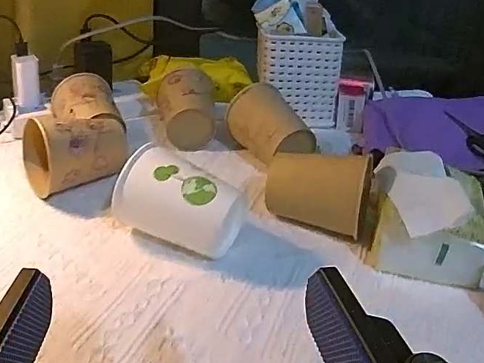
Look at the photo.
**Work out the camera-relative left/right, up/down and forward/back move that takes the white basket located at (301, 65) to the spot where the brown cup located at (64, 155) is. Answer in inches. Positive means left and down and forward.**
[9.4, 4.1, -5.3]

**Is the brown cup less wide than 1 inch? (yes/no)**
no

